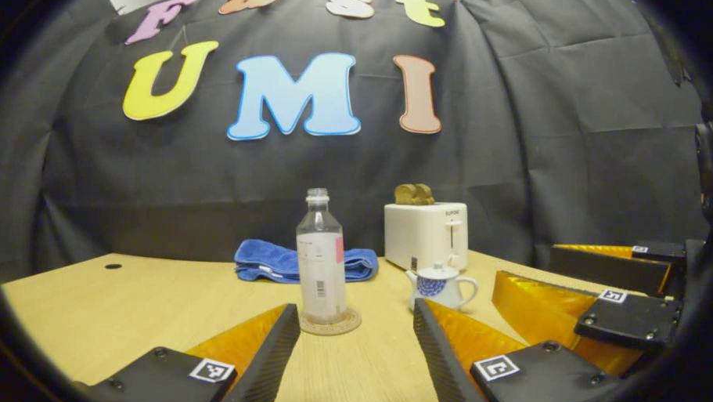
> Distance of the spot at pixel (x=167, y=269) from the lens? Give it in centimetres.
Roughly 55.5 centimetres.
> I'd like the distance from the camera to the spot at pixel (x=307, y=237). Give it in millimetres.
Roughly 341 millimetres.
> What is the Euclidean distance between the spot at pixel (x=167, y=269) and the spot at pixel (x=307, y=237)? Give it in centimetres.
Close to 55.5 centimetres.
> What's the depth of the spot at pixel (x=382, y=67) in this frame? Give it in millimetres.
Looks like 713 millimetres.
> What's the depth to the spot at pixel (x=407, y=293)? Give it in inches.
That's 18.6 inches.
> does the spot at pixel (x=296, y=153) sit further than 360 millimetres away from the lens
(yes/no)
yes
